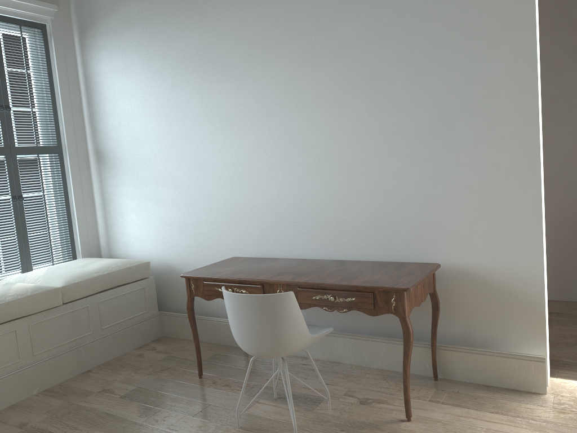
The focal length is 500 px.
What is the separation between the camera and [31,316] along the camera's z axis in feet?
10.1

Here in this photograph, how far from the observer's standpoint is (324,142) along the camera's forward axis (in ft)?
10.2

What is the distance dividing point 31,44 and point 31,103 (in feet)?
1.63

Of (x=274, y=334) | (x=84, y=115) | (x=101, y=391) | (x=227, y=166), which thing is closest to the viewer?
(x=274, y=334)

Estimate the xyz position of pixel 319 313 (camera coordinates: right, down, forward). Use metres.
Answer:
(0.20, 0.64, 3.29)

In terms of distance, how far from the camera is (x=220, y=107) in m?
3.49

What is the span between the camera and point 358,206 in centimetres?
304

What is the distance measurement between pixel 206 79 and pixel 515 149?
2.08m

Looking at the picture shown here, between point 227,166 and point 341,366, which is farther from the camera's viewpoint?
point 227,166

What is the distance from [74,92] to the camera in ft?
13.8

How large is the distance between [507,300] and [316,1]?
2031 mm

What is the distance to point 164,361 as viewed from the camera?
3.43 meters

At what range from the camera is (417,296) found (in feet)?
8.09

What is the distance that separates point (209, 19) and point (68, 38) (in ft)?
4.91

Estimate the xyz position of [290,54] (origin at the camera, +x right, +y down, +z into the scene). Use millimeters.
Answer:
(12, -1016, 3145)

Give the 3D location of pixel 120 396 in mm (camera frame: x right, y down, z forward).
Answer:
(-991, 1057, 2944)

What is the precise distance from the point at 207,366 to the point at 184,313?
756 mm

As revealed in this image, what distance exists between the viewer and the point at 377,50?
285cm

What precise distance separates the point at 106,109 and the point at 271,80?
162 centimetres

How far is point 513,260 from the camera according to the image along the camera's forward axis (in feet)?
8.61

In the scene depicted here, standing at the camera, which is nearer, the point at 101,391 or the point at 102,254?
the point at 101,391

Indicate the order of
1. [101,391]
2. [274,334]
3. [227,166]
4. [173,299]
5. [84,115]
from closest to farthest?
[274,334], [101,391], [227,166], [173,299], [84,115]

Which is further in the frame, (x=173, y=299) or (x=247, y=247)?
(x=173, y=299)
